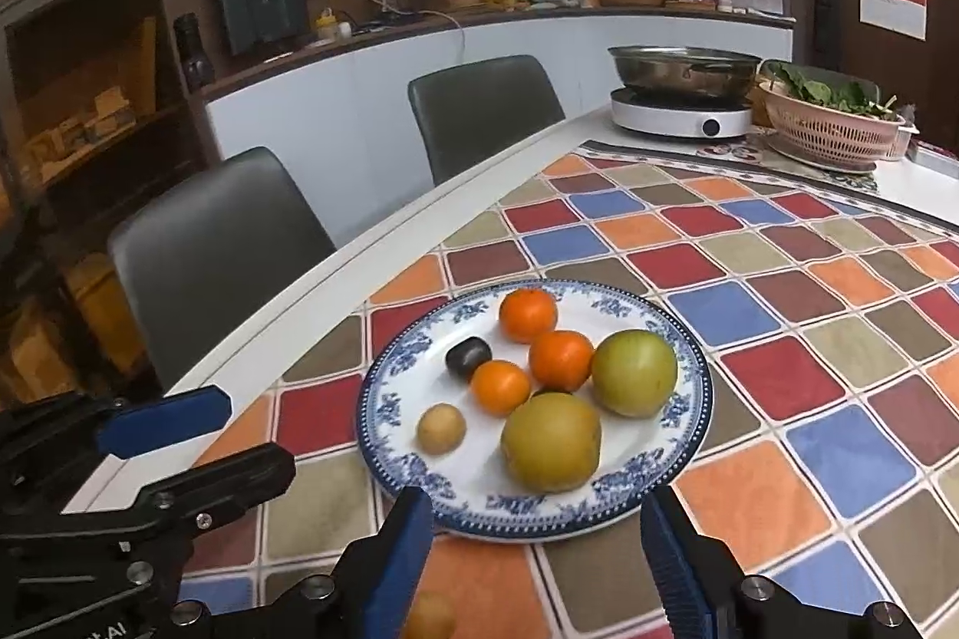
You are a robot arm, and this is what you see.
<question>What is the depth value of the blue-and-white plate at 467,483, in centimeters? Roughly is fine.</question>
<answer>Depth: 24cm.</answer>
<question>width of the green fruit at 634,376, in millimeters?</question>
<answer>It's about 47mm across.</answer>
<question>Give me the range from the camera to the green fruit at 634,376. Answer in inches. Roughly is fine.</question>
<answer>Close to 10in.</answer>
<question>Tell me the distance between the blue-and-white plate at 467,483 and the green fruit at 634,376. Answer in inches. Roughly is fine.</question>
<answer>Looks like 4in.</answer>
